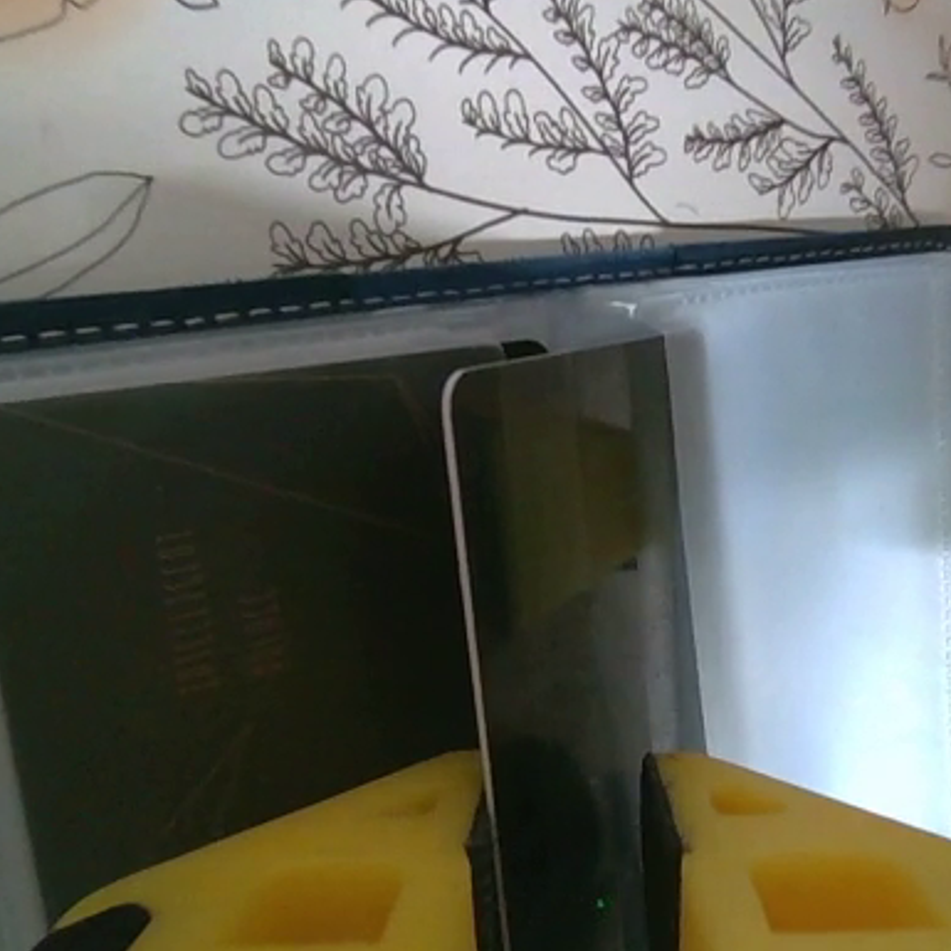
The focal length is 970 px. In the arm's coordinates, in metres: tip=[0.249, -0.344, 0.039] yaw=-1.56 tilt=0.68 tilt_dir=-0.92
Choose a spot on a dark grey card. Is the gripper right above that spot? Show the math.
Dark grey card: pixel (576, 566)
Going straight down, the gripper lands at: (577, 795)
Gap right in the image ~ 0.000 m
Gap up in the image ~ 0.023 m
Image right, in the arm's axes = (cos(yaw), sin(yaw)) = (cos(-1.56), sin(-1.56)) = (0.011, -1.000)
Image up, in the arm's axes = (-sin(yaw), cos(yaw)) = (1.000, 0.011)
Move = gap right * image right + gap up * image up = 0.000 * (0.011, -1.000) + 0.023 * (1.000, 0.011) = (0.023, 0.000) m
Target = tip + move = (0.249, -0.344) + (0.023, 0.000) = (0.272, -0.344) m
Distance to move = sqrt(0.023**2 + 0.000**2) = 0.023 m
Lined up (within 0.02 m)? 0.023 >= 0.02, so no
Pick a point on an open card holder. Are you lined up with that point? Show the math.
Open card holder: pixel (379, 300)
Going straight down, the gripper lands at: (577, 795)
Gap right in the image ~ -0.011 m
Gap up in the image ~ 0.049 m
Image right, in the arm's axes = (cos(yaw), sin(yaw)) = (cos(-1.56), sin(-1.56)) = (0.011, -1.000)
Image up, in the arm's axes = (-sin(yaw), cos(yaw)) = (1.000, 0.011)
Move = gap right * image right + gap up * image up = -0.011 * (0.011, -1.000) + 0.049 * (1.000, 0.011) = (0.049, 0.012) m
Target = tip + move = (0.249, -0.344) + (0.049, 0.012) = (0.298, -0.332) m
Distance to move = sqrt(0.049**2 + 0.012**2) = 0.050 m
Lined up (within 0.02 m)? 0.050 >= 0.02, so no
